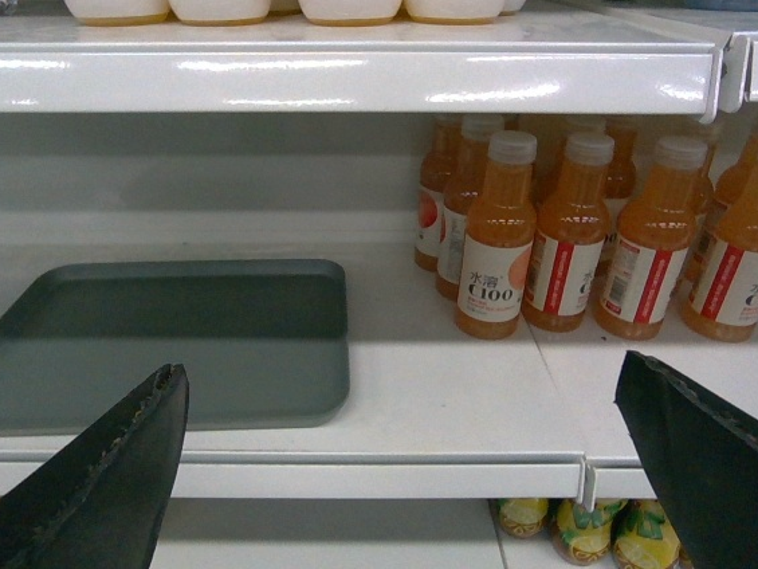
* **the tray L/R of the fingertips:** Left
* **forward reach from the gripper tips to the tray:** 11.8 inches
